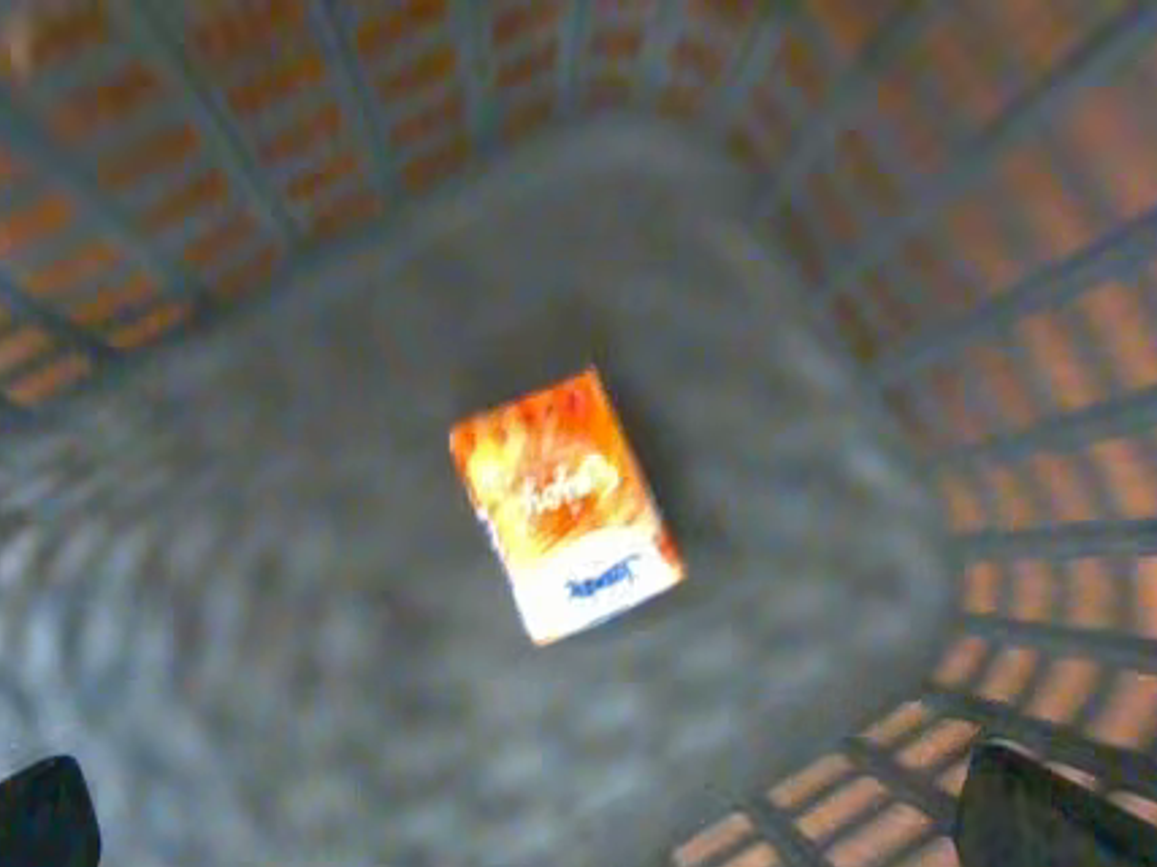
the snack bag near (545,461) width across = 5.1 cm
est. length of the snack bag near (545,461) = 7.3 cm
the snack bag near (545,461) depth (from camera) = 27.7 cm
